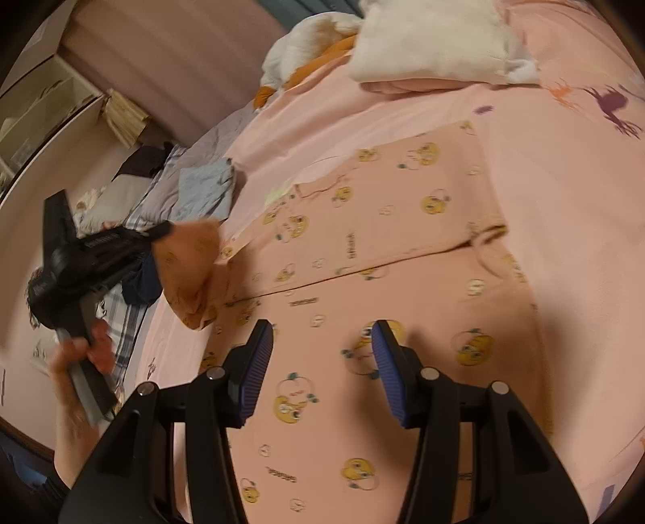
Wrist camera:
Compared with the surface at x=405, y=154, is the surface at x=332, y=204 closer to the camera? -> no
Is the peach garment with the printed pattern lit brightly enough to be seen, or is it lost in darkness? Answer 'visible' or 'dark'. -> Visible
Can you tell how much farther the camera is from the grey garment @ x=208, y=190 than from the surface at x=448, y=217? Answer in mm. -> It's 398 mm deeper.
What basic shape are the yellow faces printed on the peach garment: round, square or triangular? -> Round
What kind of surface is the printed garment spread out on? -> A bed with a pink sheet
